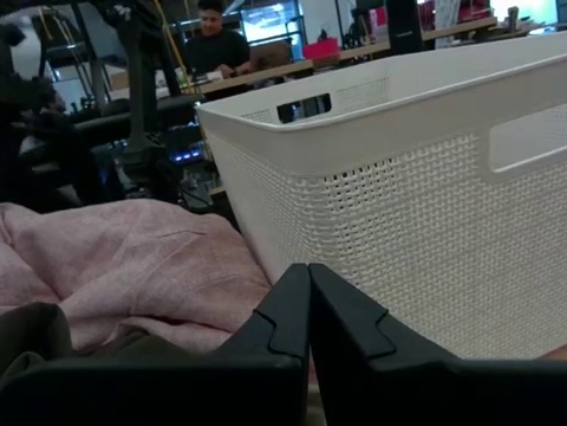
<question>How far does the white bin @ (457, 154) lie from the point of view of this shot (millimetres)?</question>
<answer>About 193 millimetres.</answer>
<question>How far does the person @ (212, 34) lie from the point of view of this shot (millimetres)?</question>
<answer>About 2562 millimetres.</answer>
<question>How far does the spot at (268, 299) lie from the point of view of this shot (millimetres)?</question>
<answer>About 81 millimetres.</answer>
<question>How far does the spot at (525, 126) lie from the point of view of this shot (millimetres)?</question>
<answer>About 392 millimetres.</answer>
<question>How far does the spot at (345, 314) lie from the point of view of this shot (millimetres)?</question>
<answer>About 73 millimetres.</answer>
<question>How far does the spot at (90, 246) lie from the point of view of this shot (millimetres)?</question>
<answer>About 393 millimetres.</answer>
